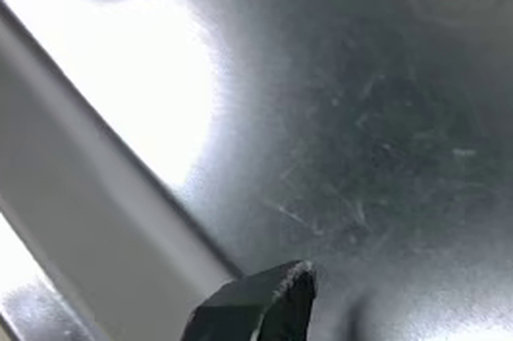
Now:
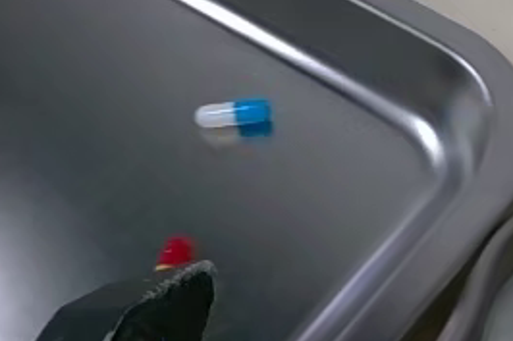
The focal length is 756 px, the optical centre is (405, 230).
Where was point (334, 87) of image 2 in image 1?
out of view
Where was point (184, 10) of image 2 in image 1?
out of view
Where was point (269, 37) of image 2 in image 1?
out of view
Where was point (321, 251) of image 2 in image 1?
out of view
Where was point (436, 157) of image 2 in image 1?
out of view
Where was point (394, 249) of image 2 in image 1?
out of view
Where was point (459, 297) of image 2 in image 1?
out of view
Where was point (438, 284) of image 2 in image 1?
out of view
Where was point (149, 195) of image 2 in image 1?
out of view
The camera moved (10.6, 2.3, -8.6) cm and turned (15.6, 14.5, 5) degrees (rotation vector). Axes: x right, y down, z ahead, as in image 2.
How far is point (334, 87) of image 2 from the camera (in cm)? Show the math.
Same point in image 1: out of view, so can't triangulate
Estimated depth ≈ 24.5 cm
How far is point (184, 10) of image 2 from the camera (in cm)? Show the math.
Same point in image 1: out of view, so can't triangulate
Estimated depth ≈ 26.5 cm
